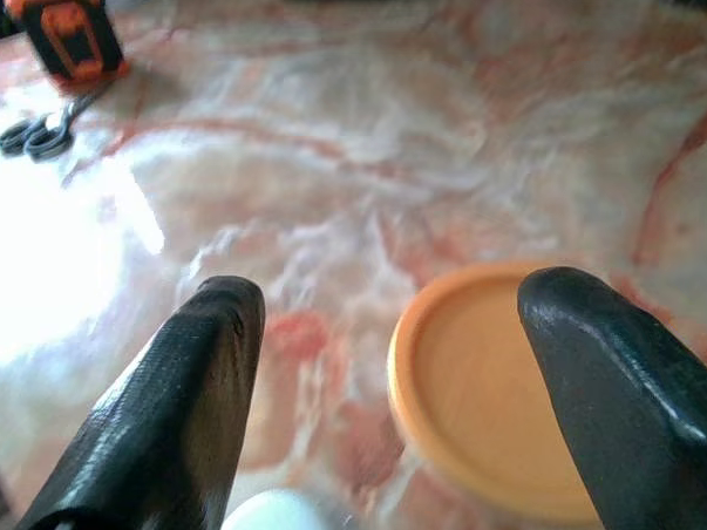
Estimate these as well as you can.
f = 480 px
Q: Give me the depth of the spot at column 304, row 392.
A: 26.4 centimeters
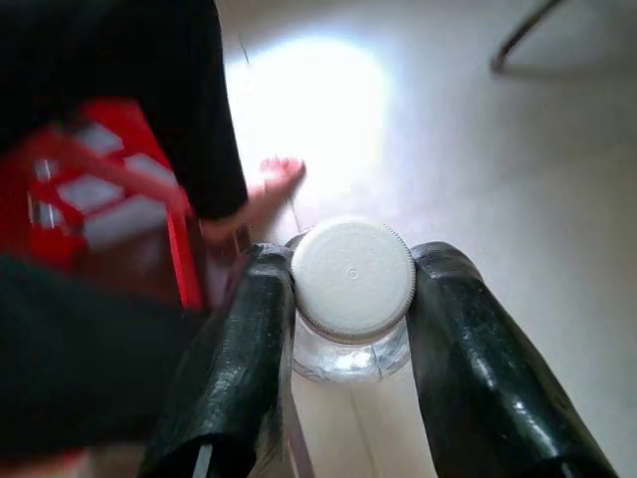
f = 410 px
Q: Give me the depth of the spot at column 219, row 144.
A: 50.5 centimeters
